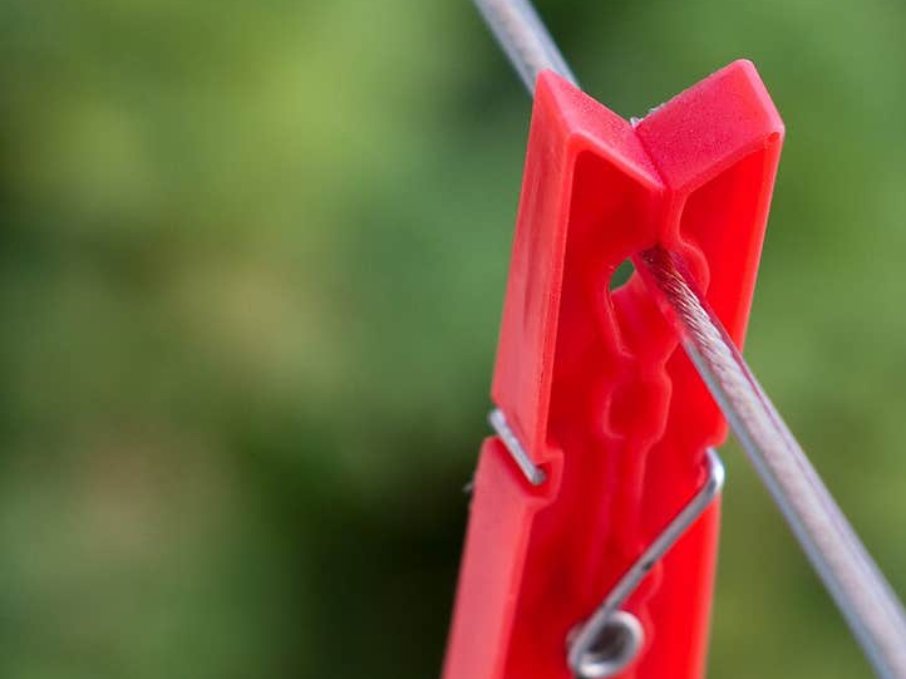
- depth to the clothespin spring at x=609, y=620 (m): 0.22
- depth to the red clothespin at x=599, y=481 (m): 0.21
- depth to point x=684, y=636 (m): 0.22
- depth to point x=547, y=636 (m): 0.22
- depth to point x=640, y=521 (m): 0.21
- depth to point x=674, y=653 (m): 0.23
